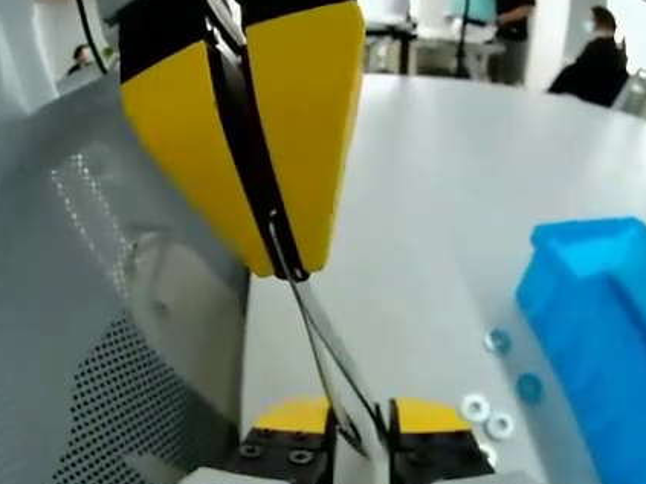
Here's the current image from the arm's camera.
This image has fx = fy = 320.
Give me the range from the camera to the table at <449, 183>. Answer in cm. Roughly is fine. 29 centimetres.
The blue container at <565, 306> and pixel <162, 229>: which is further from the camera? Pixel <162, 229>.
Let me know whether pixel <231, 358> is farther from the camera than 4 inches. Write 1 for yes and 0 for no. 1
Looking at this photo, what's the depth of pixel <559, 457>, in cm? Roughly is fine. 10 centimetres.
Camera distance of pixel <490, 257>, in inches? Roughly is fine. 9 inches.
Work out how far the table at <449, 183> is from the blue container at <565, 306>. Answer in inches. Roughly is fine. 7 inches.
